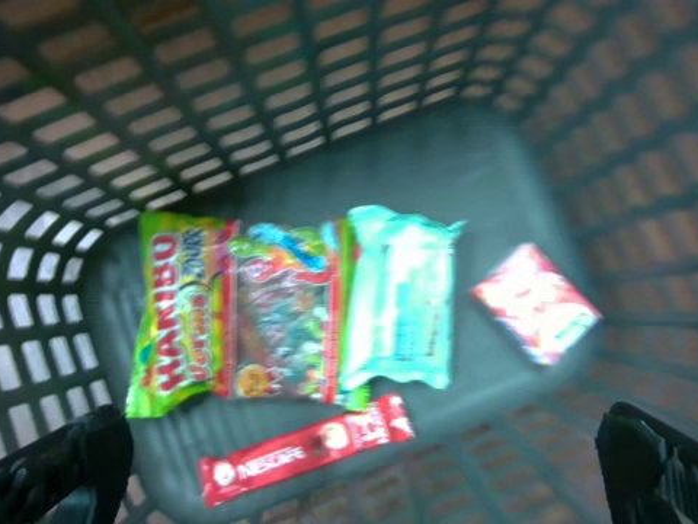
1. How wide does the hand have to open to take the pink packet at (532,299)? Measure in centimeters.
Best guess: 7.3 cm.
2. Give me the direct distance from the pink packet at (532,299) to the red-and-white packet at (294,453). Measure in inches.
That's roughly 8.0 in.
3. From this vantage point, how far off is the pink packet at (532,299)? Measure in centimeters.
It's 33.3 cm away.
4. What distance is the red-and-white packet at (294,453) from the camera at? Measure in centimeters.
I'd say 33.8 cm.
